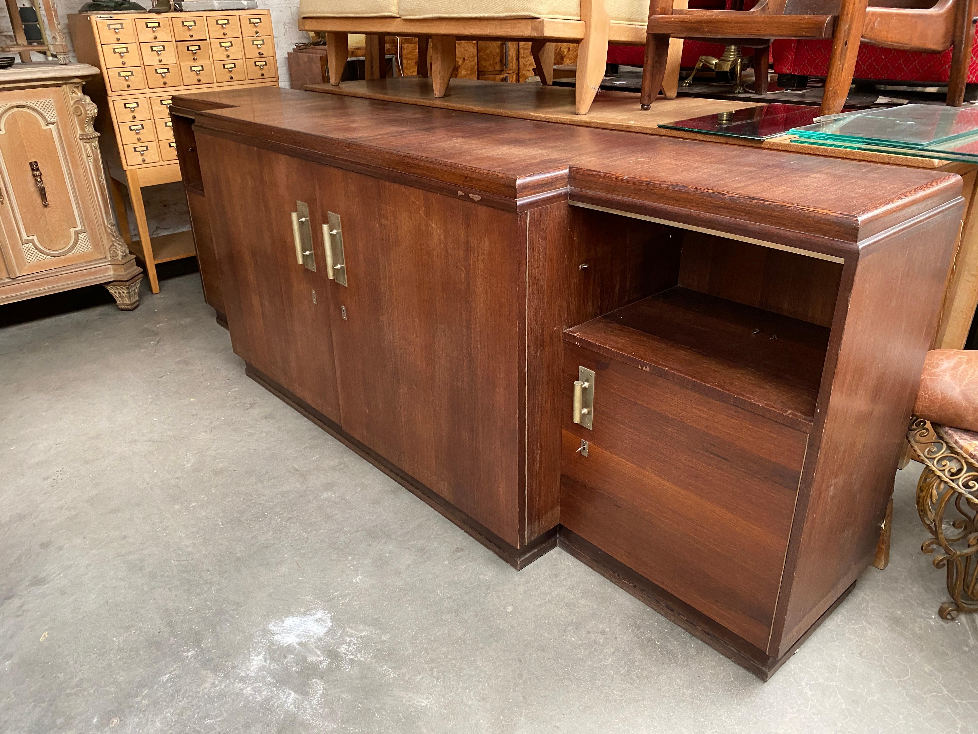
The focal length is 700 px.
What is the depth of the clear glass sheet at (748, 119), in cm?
147.8
